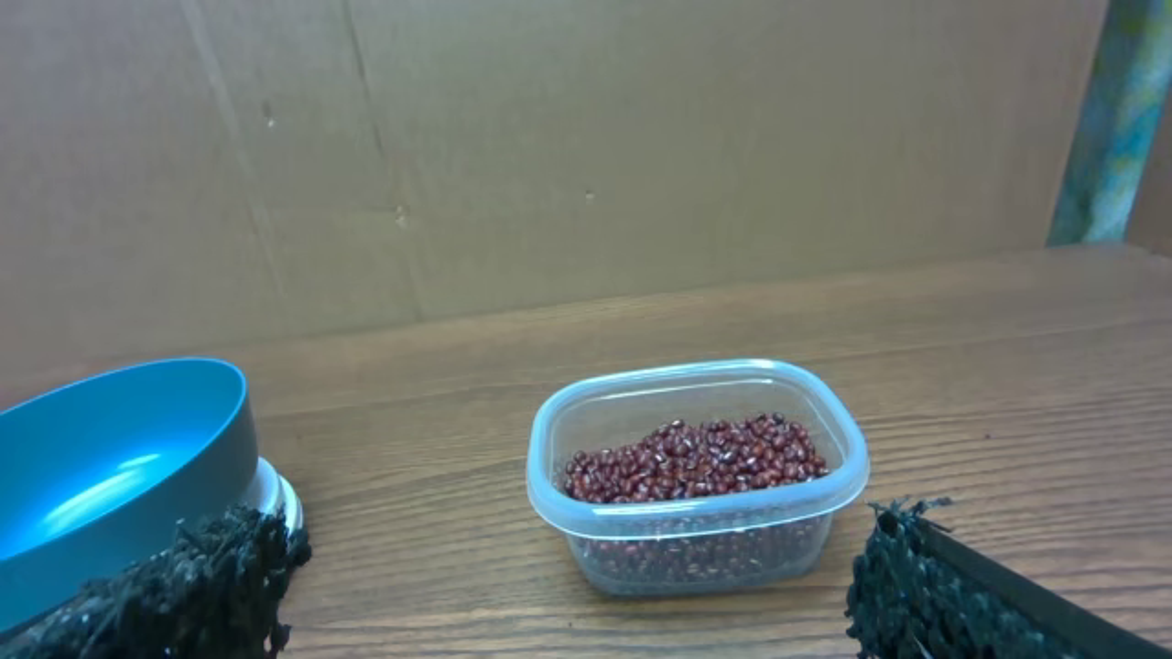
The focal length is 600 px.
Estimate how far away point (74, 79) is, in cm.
54.0
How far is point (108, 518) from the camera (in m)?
0.25
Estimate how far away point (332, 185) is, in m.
0.59
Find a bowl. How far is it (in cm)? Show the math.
Pixel: (729, 540)
Edges: (530, 499), (867, 457)
Size in pixels = √((867 - 530)² + (499 - 457)²) = 340 px
Real size ≈ 15.0 cm
Distance = focal length × real size / size in pixels = 600 × 15.0 / 340 = 26.5 cm
